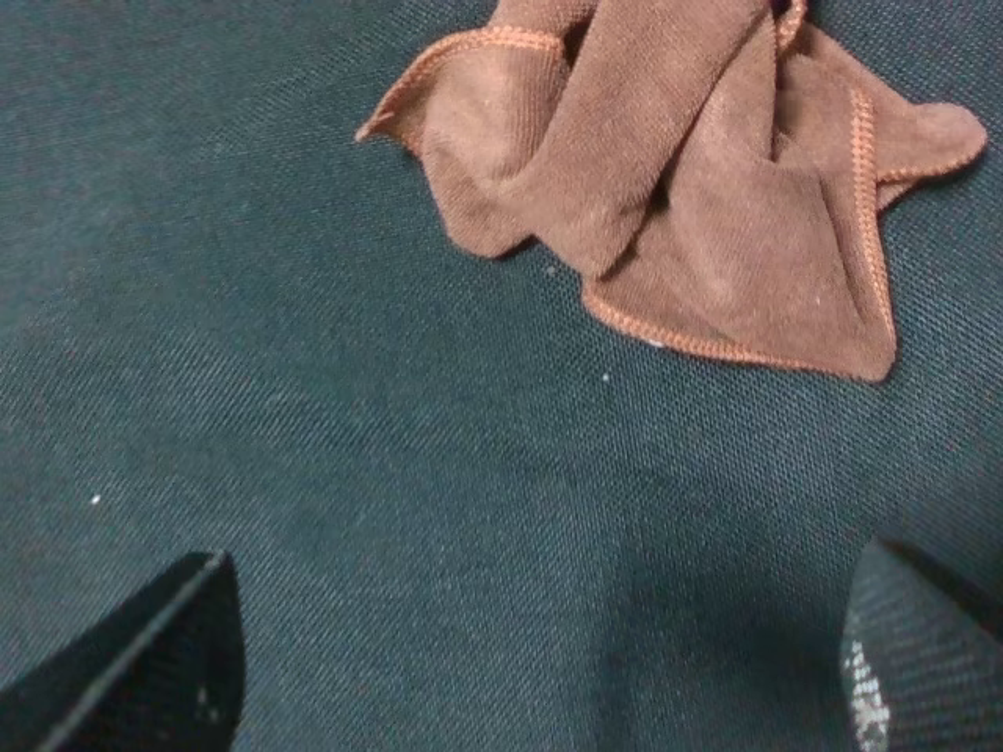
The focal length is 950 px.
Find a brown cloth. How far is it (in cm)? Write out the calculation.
Position in the image: (690, 188)
Opposite edges: (428, 47), (879, 236)
Size in pixels = √((879 − 428)² + (236 − 47)²) = 489 px
Physical size ≈ 14.2 cm
Distance = focal length × physical size ÷ size in pixels = 950 × 14.2 ÷ 489 = 27.6 cm
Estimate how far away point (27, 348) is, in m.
0.322
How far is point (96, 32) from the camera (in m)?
0.317
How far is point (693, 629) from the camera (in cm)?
30.4
